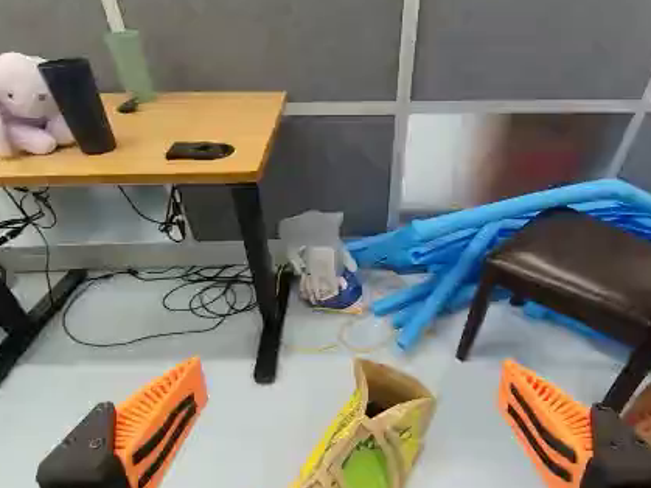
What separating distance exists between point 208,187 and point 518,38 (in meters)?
1.168

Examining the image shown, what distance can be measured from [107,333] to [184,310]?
0.271m

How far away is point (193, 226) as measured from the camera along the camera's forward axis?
1.577 metres

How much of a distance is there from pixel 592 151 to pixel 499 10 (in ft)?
2.115

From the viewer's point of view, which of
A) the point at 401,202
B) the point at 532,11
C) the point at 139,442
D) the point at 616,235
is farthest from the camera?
the point at 401,202

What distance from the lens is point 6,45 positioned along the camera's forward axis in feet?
3.863

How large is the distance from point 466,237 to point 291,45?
855 millimetres

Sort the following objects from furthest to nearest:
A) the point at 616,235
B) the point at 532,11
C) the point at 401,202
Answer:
the point at 401,202
the point at 532,11
the point at 616,235

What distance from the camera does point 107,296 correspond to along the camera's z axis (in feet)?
5.127

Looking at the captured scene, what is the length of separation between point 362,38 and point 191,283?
1.118m

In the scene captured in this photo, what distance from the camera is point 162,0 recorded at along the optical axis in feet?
3.730

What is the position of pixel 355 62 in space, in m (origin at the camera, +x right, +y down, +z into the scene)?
(0.096, -0.559, 1.233)

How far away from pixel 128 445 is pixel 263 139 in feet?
2.746

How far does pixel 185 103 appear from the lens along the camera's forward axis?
45.60 inches

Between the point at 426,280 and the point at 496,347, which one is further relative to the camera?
the point at 426,280

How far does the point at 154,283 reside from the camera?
63.72 inches

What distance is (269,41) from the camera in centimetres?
119.6

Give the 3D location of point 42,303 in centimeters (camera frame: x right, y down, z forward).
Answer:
(-109.1, 23.7, 147.4)

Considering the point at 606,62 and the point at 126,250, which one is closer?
the point at 606,62

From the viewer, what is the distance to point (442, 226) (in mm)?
1128

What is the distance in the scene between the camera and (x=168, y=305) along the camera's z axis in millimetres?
1499

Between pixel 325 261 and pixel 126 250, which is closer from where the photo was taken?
pixel 325 261

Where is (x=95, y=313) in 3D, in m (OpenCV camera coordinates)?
(-0.897, 0.276, 1.479)
